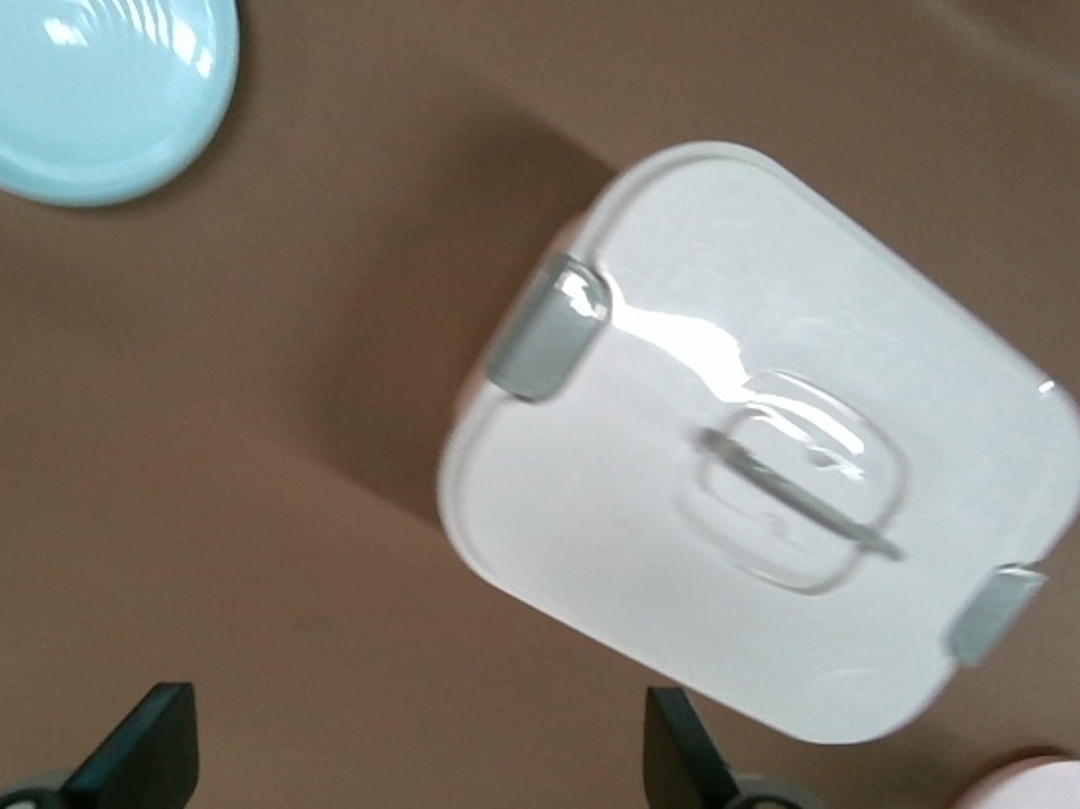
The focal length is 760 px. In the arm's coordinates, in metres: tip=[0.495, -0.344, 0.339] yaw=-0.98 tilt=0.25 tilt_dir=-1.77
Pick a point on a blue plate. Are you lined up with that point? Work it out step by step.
Blue plate: pixel (40, 57)
Spot straight below the gripper: (357, 402)
Offset right in the picture: about -0.160 m
Offset up in the picture: about 0.200 m
Picture right, in the arm's axes = (cos(yaw), sin(yaw)) = (cos(-0.98), sin(-0.98)) = (0.557, -0.830)
Picture up, in the arm's axes = (-sin(yaw), cos(yaw)) = (0.830, 0.557)
Move = offset right * picture right + offset up * picture up = -0.160 * (0.557, -0.830) + 0.200 * (0.830, 0.557) = (0.077, 0.244) m
New position = tip + move = (0.495, -0.344) + (0.077, 0.244) = (0.572, -0.100) m
Distance to move = sqrt(0.077^2 + 0.244^2) = 0.256 m
Lined up (within 0.02 m)? 0.256 >= 0.02, so no
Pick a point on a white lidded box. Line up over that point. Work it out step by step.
White lidded box: pixel (774, 450)
Spot straight below the gripper: (357, 402)
Offset right in the picture: about 0.197 m
Offset up in the picture: about -0.002 m
Picture right, in the arm's axes = (cos(yaw), sin(yaw)) = (cos(-0.98), sin(-0.98)) = (0.557, -0.830)
Picture up, in the arm's axes = (-sin(yaw), cos(yaw)) = (0.830, 0.557)
Move = offset right * picture right + offset up * picture up = 0.197 * (0.557, -0.830) + (-0.002) * (0.830, 0.557) = (0.108, -0.165) m
New position = tip + move = (0.495, -0.344) + (0.108, -0.165) = (0.603, -0.509) m
Distance to move = sqrt(0.108^2 + (-0.165)^2) = 0.197 m
Lined up to begin with (within 0.02 m)? 0.197 >= 0.02, so no
